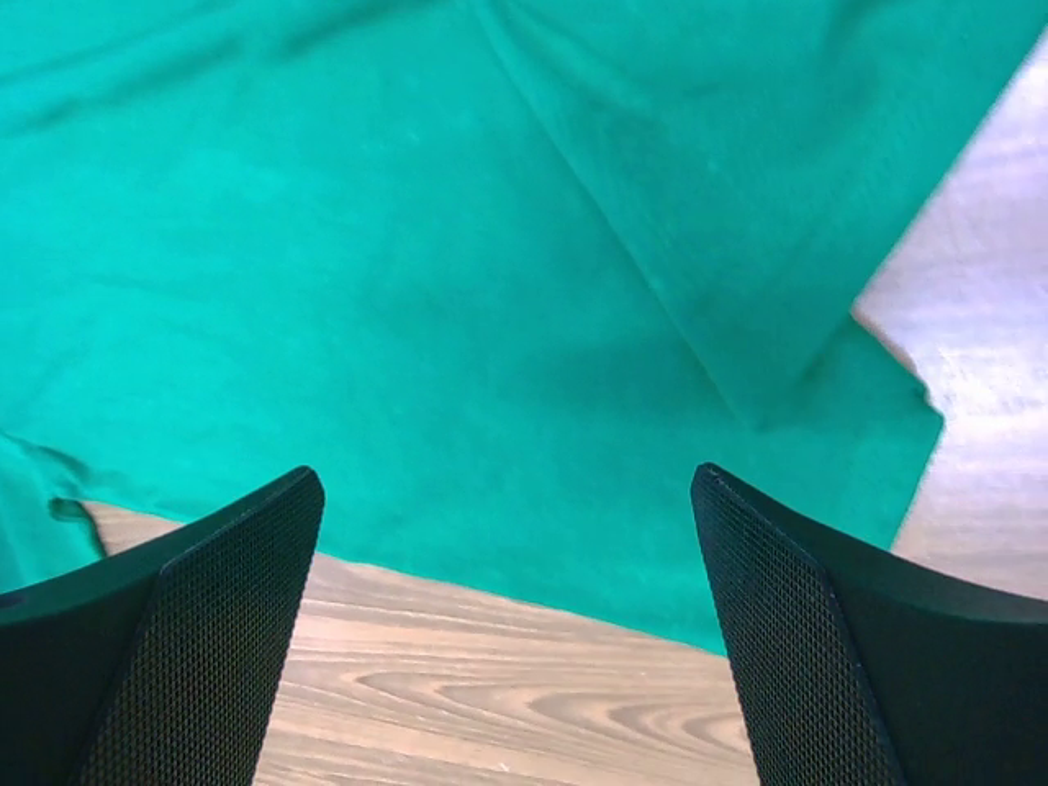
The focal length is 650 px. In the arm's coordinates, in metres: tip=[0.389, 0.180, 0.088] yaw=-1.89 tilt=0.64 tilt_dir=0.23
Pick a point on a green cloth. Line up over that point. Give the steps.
Green cloth: at (459, 295)
Where the gripper would land: (587, 389)
Offset right in the picture ≈ -0.044 m
Offset up in the picture ≈ 0.029 m
Picture right, in the arm's axes = (cos(yaw), sin(yaw)) = (cos(-1.89), sin(-1.89)) = (-0.314, -0.949)
Picture up, in the arm's axes = (-sin(yaw), cos(yaw)) = (0.949, -0.314)
Move = offset right × picture right + offset up × picture up = -0.044 × (-0.314, -0.949) + 0.029 × (0.949, -0.314) = (0.041, 0.033) m
Goal = tip + move = (0.389, 0.180) + (0.041, 0.033) = (0.430, 0.213) m
Length of the move = √(0.041² + 0.033²) = 0.053 m
Lined up before moving (within 0.02 m)? 0.053 ≥ 0.02, so no
